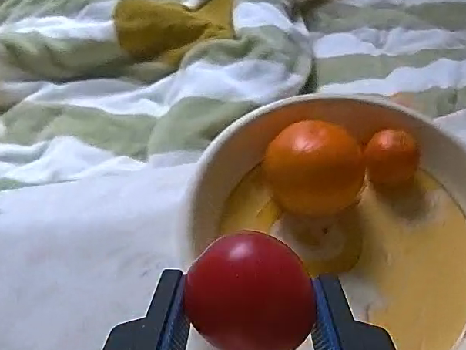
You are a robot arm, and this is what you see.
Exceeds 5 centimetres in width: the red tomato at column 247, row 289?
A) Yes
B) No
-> B) No
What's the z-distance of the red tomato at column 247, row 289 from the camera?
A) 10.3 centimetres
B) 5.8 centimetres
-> A) 10.3 centimetres
